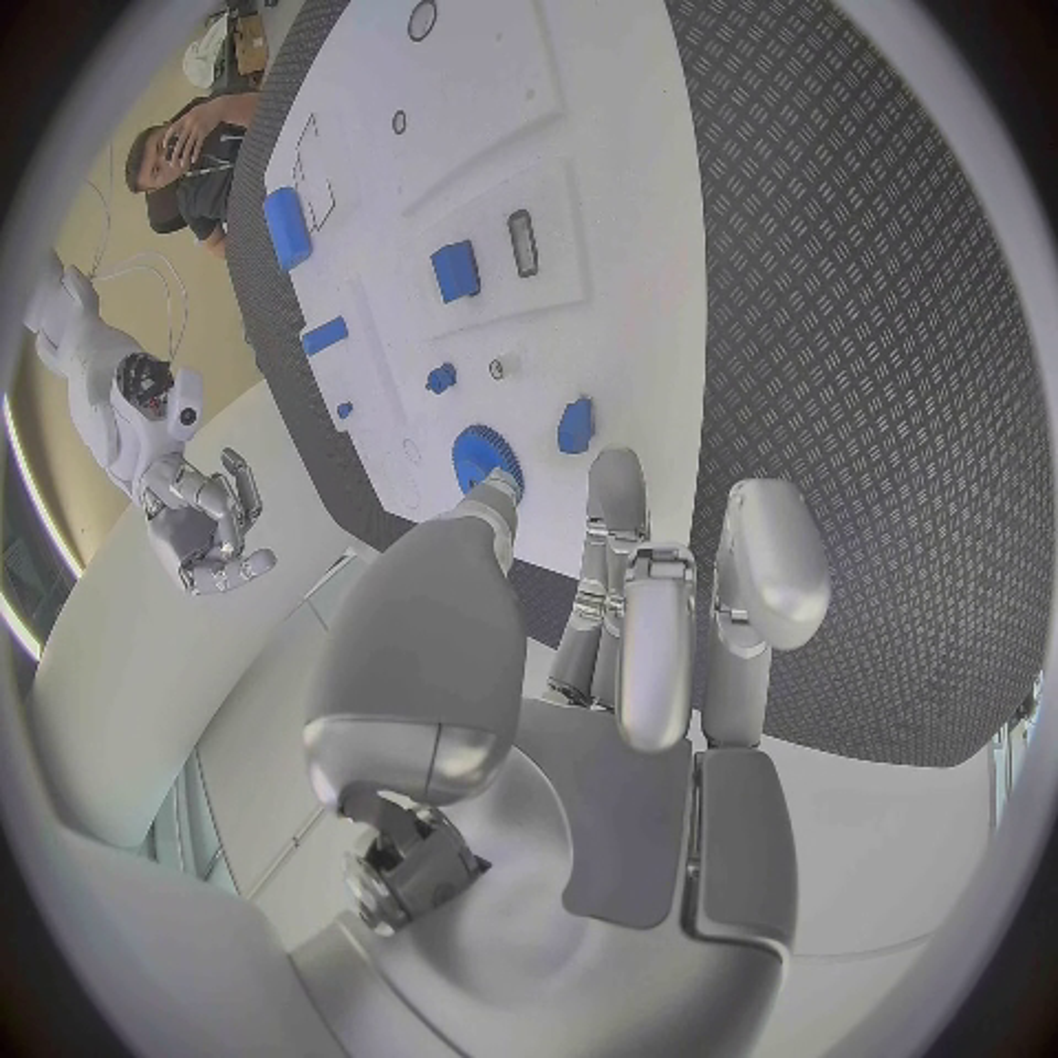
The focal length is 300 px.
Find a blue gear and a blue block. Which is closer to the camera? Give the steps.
Blue gear: at (479, 450), depth ~ 19.9 cm
Blue block: at (452, 265), depth ~ 11.7 cm
Comparison: 11.7 < 19.9
Answer: blue block
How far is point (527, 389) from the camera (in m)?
0.163
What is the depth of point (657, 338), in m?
0.113
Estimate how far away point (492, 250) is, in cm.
11.9
